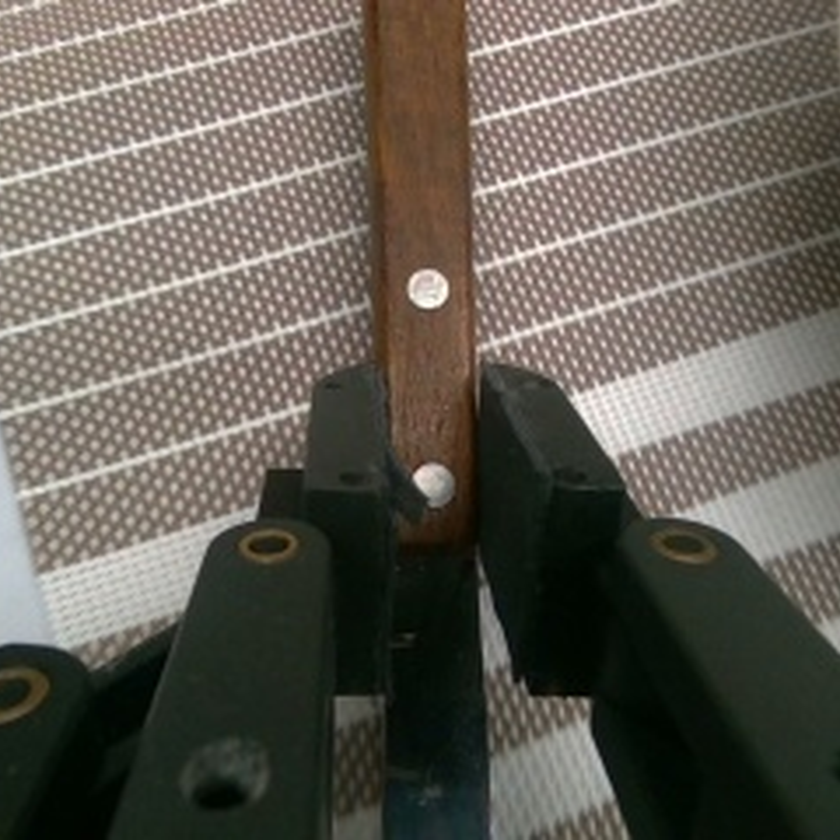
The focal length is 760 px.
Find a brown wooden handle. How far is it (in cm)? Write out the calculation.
Pixel: (428, 169)
Endpoints: (372, 277), (469, 274)
Span in pixels = sqrt((469 - 372)^2 + (277 - 274)^2) = 97 px
True span: about 1.3 cm
Depth = focal length * true span / span in pixels = 760 * 1.3 / 97 = 10.2 cm
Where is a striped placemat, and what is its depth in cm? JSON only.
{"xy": [148, 120], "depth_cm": 12.8}
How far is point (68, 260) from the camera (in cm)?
12.1
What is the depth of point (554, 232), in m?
0.126
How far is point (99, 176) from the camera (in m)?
0.125
